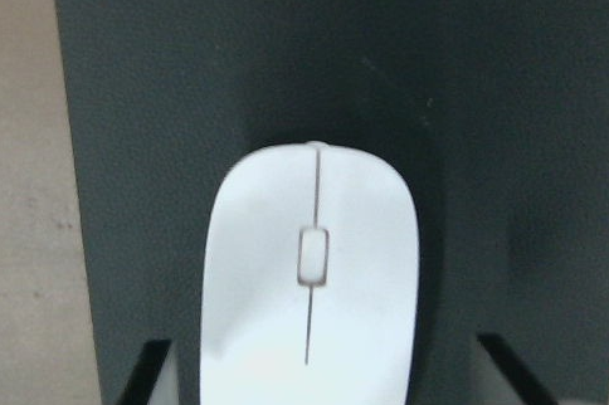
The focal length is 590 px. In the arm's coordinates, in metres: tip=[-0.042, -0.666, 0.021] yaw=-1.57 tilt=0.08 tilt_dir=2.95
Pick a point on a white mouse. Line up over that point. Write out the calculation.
White mouse: at (310, 299)
Where the gripper would land: (319, 356)
Gap right in the image ≈ -0.002 m
Gap up in the image ≈ 0.017 m
Image right, in the arm's axes = (cos(yaw), sin(yaw)) = (cos(-1.57), sin(-1.57)) = (0.001, -1.000)
Image up, in the arm's axes = (-sin(yaw), cos(yaw)) = (1.000, 0.001)
Move = gap right · image right + gap up · image up = -0.002 · (0.001, -1.000) + 0.017 · (1.000, 0.001) = (0.017, 0.002) m
Target = tip + move = (-0.042, -0.666) + (0.017, 0.002) = (-0.025, -0.664) m
Distance to move = √(0.017² + 0.002²) = 0.017 m
Lined up to begin with (within 0.02 m)? 0.017 < 0.02, so yes
